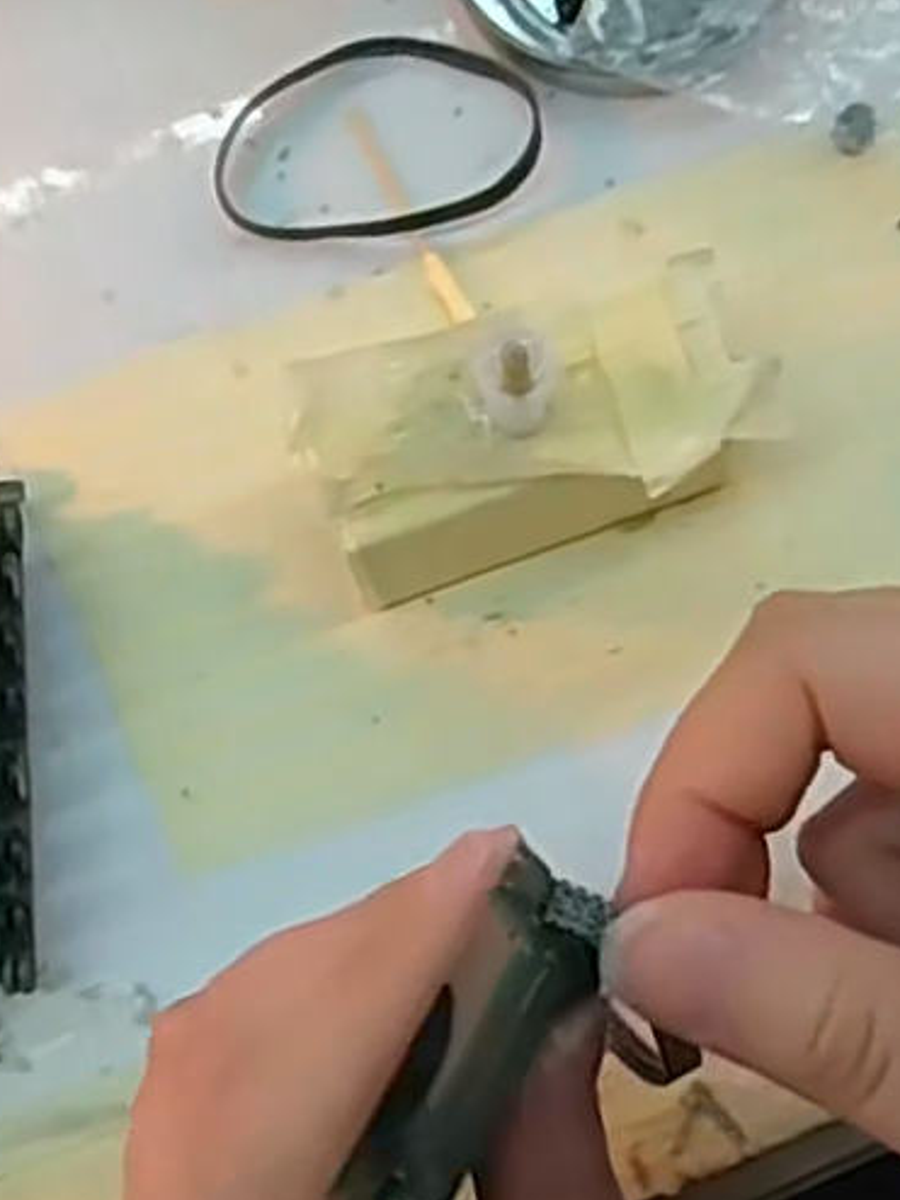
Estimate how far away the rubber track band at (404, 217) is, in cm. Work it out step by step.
Opposite edges: (217, 150), (543, 125)
Actual span ~ 7.0 cm
Span in the image = sqrt((543 - 217)**2 + (150 - 125)**2) = 327 px
Focal length ~ 1470 px
Depth = focal length * actual span / span in the image = 1470 * 7.0 / 327 = 31.5 cm
